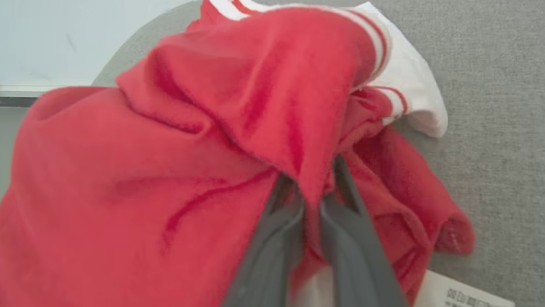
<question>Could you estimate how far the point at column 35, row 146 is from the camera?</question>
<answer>Around 14.0cm.</answer>
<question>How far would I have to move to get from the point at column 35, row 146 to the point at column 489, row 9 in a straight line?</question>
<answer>Around 22.4cm.</answer>
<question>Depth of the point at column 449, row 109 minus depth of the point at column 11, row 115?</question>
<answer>Around -76.6cm.</answer>
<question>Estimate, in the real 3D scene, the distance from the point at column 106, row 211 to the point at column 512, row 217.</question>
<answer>Around 14.7cm.</answer>
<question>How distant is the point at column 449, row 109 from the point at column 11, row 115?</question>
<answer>Around 105.9cm.</answer>
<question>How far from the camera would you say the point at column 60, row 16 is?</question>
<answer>Around 53.6cm.</answer>
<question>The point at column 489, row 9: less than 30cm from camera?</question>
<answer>Yes.</answer>
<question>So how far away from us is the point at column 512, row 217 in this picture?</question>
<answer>Around 11.8cm.</answer>
